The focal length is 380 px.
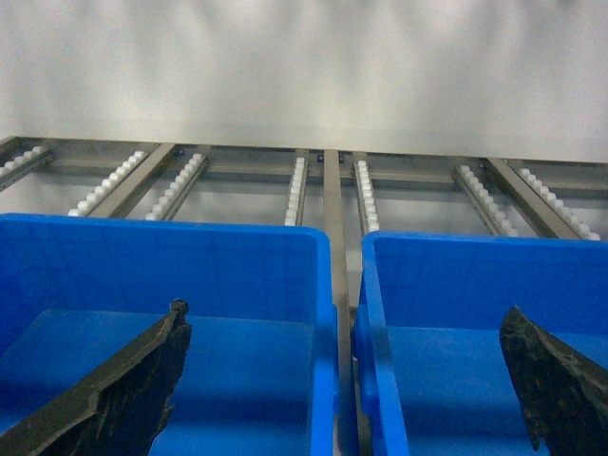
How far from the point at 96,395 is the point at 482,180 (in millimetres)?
1064

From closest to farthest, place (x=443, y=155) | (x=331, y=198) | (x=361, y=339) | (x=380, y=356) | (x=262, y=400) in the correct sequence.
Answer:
(x=380, y=356) → (x=361, y=339) → (x=262, y=400) → (x=331, y=198) → (x=443, y=155)

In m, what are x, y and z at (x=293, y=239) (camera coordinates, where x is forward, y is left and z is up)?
(0.455, 0.019, 0.001)

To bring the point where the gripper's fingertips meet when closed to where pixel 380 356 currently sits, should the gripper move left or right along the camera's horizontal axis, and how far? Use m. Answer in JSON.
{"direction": "right", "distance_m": 0.050}

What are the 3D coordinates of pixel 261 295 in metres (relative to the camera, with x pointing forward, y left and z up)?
(0.511, 0.063, -0.073)

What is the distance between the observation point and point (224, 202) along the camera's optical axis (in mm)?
1086

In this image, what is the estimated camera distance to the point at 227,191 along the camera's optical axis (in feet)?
3.489

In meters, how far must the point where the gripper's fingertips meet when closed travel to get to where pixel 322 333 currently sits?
0.242

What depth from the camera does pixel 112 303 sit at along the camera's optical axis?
53.6 cm

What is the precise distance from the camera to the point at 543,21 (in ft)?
2.887

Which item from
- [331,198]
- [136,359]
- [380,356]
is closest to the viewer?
[136,359]

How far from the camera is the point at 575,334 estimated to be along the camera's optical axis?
535 mm

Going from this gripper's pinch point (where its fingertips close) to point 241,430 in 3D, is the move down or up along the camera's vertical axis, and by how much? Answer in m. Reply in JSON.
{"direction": "down", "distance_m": 0.186}

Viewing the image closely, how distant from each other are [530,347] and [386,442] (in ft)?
0.662

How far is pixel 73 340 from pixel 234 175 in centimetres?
63.1

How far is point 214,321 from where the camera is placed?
53.5 cm

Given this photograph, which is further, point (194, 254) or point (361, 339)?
point (194, 254)

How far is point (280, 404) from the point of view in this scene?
447 mm

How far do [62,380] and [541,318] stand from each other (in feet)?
2.037

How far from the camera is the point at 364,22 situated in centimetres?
90.0

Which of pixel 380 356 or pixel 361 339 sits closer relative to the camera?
pixel 380 356

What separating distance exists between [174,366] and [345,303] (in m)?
0.471

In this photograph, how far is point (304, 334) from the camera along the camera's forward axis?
521mm

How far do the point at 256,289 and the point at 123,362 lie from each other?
0.430 metres

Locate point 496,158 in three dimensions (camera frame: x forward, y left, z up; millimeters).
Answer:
(1024, -501, 224)

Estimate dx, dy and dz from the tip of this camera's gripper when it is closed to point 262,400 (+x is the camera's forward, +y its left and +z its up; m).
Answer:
(0.350, 0.064, -0.164)
